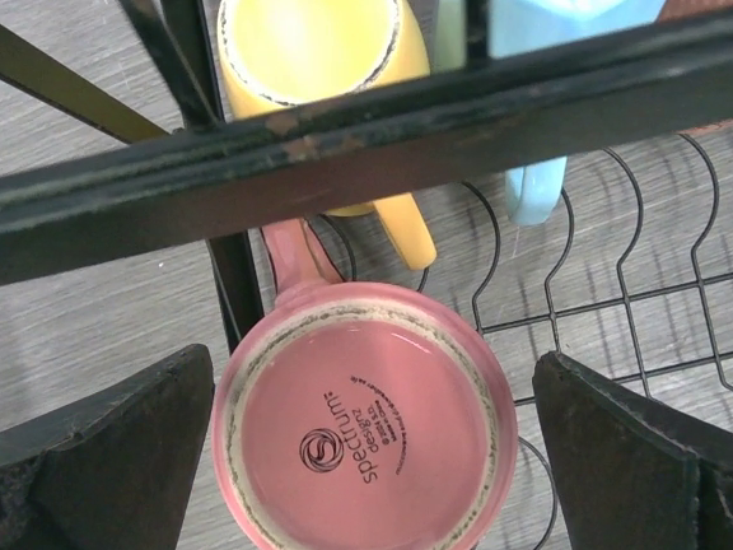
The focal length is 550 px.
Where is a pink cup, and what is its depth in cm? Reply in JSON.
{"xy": [364, 423], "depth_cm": 15.1}
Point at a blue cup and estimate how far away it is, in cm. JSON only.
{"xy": [545, 15], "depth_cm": 16.1}
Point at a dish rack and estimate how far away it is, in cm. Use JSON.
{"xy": [634, 312], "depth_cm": 28.3}
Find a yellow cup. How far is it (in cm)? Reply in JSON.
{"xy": [316, 41], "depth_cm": 16.5}
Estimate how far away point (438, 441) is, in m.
0.148
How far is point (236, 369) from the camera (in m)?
0.150
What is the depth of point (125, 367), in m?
0.297
